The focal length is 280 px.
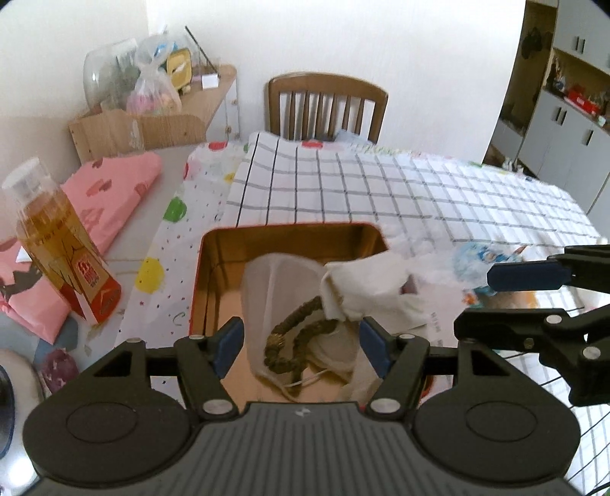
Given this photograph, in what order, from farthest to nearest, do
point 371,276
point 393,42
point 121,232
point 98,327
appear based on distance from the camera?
point 393,42 → point 121,232 → point 98,327 → point 371,276

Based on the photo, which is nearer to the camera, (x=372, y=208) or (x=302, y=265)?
(x=302, y=265)

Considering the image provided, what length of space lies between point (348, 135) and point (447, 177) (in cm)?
61.1

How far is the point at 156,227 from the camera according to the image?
363 millimetres

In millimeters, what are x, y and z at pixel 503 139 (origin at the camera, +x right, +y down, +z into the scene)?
(2086, -1185, 2244)

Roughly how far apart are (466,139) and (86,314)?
158.4cm

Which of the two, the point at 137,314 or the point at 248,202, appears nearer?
the point at 137,314

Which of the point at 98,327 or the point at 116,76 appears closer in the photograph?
the point at 98,327

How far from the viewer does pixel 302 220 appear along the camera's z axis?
387mm

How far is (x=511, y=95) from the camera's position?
2088 millimetres

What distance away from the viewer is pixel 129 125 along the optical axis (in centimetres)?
46.5

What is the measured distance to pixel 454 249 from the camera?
1.204ft

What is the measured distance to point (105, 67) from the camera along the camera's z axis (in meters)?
0.41

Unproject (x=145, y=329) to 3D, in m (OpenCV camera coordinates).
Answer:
(-0.163, 0.079, 0.259)

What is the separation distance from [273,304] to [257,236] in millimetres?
75

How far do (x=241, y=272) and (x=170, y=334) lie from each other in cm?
10.3

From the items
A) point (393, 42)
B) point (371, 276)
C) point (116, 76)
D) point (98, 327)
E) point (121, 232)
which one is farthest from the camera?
point (393, 42)

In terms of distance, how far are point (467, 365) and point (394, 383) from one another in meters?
0.03

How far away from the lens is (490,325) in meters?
0.09

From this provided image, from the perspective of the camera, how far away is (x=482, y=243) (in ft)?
1.24

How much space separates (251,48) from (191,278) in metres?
0.99

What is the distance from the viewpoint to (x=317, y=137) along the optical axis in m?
1.09

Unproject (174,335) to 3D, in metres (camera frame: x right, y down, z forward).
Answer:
(-0.129, 0.082, 0.261)
